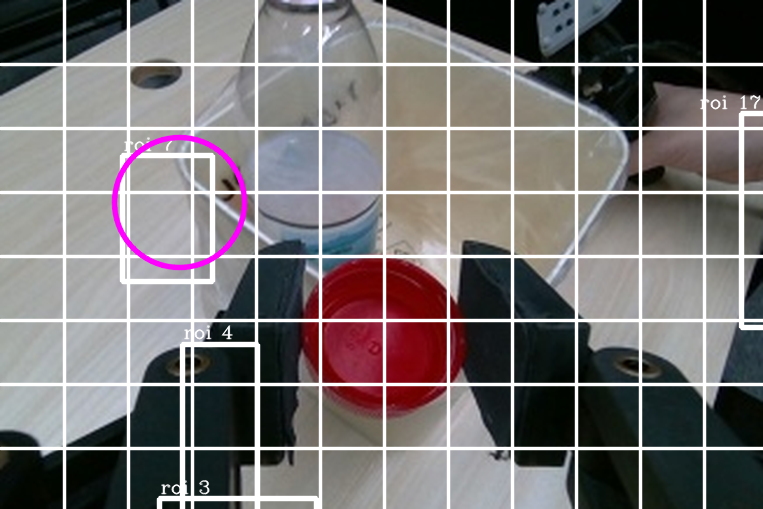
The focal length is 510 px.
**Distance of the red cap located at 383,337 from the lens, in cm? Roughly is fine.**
9 cm

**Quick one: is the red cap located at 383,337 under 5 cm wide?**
Yes

